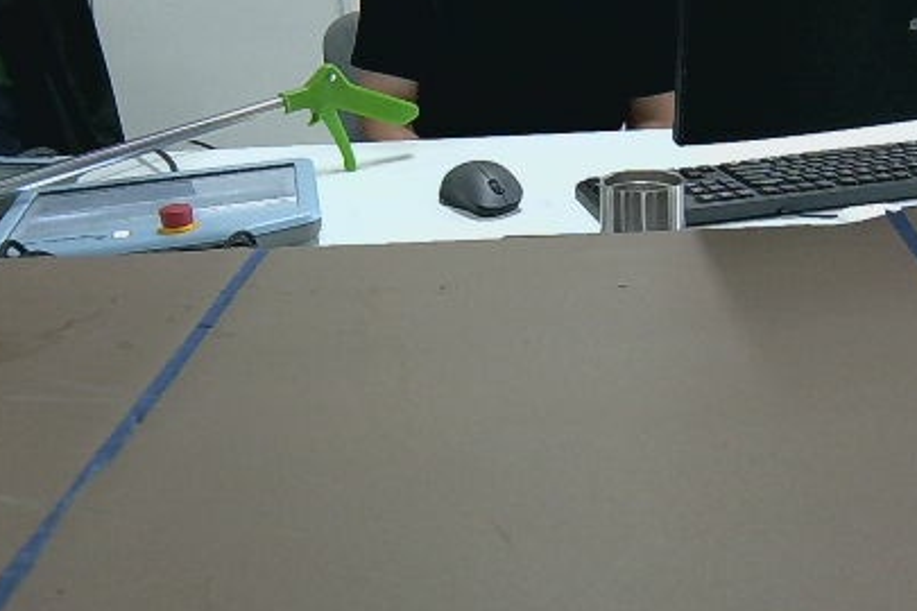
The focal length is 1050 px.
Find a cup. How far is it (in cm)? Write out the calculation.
Pixel: (639, 200)
Edges: (601, 201), (682, 201)
Span in the image = 682 − 601 = 81 px
True span ≈ 5.4 cm
Distance = focal length × true span / span in the image = 1050 × 5.4 / 81 = 70.0 cm
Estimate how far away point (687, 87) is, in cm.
69.7
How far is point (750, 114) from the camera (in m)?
0.717
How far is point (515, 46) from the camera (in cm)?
144.2
